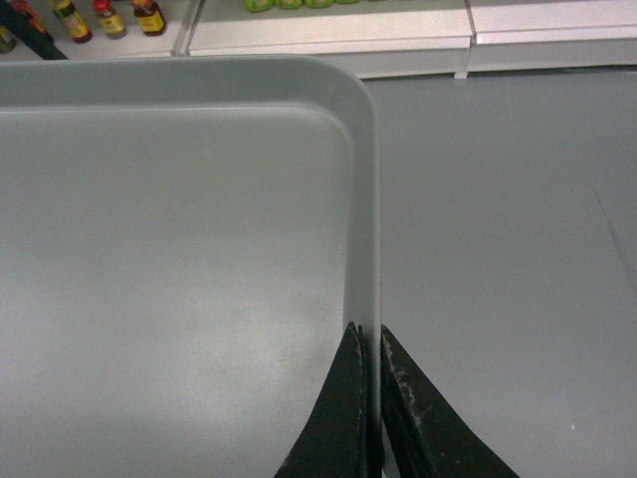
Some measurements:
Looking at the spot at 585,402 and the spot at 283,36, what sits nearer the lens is the spot at 585,402.
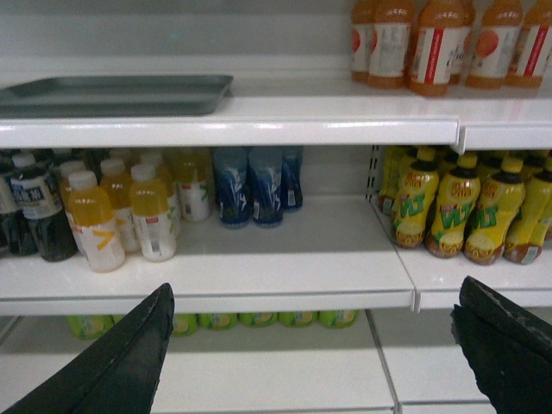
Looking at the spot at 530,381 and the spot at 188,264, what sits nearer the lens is the spot at 530,381.
